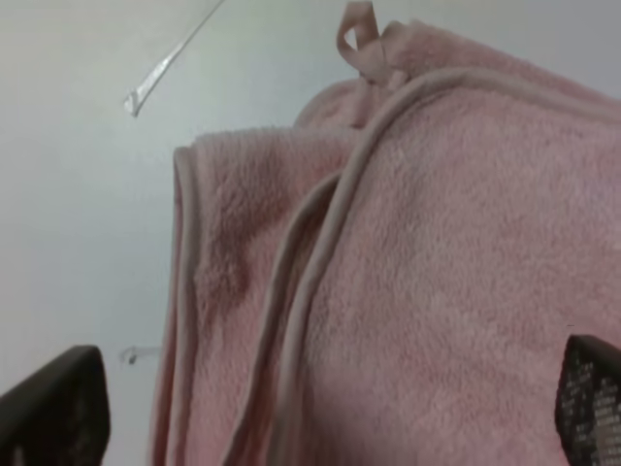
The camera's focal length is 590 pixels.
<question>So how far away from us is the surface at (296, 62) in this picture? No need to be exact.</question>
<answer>Around 24 cm.</answer>
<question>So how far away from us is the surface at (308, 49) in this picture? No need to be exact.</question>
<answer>Around 24 cm.</answer>
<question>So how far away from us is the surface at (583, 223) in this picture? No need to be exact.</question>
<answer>Around 18 cm.</answer>
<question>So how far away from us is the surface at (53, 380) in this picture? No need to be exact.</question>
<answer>Around 9 cm.</answer>
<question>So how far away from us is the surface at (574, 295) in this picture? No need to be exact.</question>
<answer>Around 18 cm.</answer>
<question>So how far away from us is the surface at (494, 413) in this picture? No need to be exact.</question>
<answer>Around 18 cm.</answer>
